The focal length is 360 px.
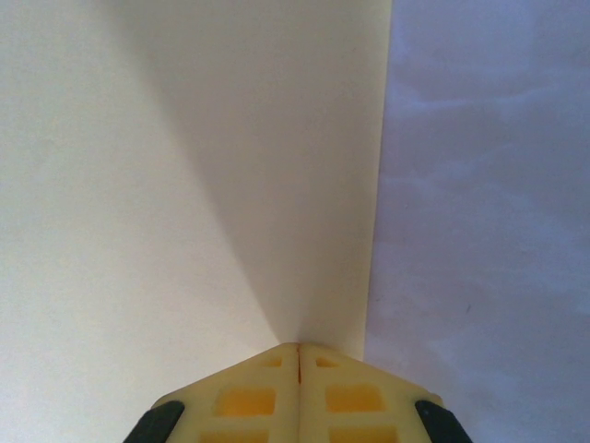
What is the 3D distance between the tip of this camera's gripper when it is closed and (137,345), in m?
0.062

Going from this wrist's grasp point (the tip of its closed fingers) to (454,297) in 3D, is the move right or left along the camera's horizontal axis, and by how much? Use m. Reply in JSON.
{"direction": "right", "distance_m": 0.031}

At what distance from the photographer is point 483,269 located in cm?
6.8

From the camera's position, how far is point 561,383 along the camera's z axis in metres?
0.068

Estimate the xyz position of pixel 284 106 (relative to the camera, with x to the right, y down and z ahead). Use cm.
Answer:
(-0.2, -2.5, 7.6)

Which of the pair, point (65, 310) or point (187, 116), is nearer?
point (187, 116)

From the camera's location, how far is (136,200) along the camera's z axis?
10.4cm

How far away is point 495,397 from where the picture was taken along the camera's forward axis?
74mm

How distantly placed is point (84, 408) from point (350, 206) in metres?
0.140

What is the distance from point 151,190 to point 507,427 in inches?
4.01

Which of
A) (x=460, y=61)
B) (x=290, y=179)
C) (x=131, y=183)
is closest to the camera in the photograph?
(x=460, y=61)

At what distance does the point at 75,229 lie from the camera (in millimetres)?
120

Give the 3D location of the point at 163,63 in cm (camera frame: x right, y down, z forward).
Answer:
(-3.2, -3.9, 8.6)

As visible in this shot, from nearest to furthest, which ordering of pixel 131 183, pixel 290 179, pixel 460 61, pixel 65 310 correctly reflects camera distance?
pixel 460 61, pixel 290 179, pixel 131 183, pixel 65 310

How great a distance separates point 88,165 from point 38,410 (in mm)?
120

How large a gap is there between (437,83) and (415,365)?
0.191 feet

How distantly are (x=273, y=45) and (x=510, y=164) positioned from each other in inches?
1.98

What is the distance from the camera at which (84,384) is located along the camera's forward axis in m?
0.139

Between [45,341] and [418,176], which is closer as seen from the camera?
[418,176]

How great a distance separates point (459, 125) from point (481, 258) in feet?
0.082

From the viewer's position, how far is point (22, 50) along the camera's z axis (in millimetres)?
107

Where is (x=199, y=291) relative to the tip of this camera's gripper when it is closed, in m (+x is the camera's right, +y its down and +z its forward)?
(-0.028, -0.017, 0.010)

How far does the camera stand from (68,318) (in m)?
0.134

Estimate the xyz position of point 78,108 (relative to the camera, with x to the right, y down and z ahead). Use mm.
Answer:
(-62, -34, 103)

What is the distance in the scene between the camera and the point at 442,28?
6.0 cm

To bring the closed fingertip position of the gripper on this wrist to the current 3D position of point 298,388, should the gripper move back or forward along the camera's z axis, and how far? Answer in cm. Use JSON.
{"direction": "back", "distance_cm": 2.5}
